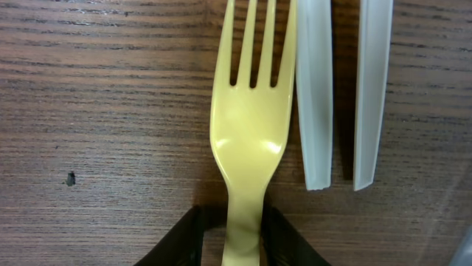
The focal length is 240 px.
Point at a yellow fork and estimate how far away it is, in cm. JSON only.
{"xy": [249, 121], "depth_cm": 7.9}
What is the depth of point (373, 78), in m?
0.079
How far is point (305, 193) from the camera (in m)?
0.095
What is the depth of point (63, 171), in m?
0.087
